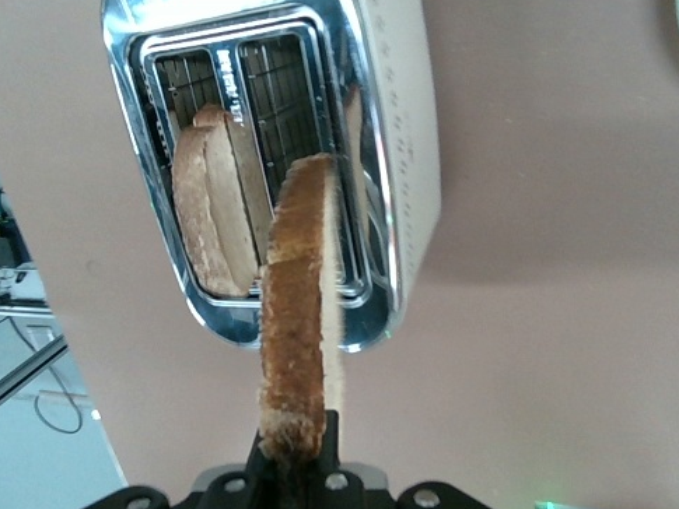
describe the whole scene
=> A black gripper at the bottom of the frame holds a slice of bread over a two-slot toaster with a shiny metal top. Another slice is already in the left slot, and the right slot looks empty. The toaster sits on a plain pinkish-beige surface, with a cable and a metal bar visible off its edge at the left.
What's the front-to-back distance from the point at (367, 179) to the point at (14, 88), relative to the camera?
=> 0.263 meters
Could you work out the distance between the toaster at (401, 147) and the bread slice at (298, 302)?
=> 0.195 meters
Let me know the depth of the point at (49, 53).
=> 0.519 meters
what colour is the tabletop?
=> pinkish beige
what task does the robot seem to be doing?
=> It seems to be loading bread into a toaster or taking it out.
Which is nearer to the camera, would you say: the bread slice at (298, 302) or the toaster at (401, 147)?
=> the bread slice
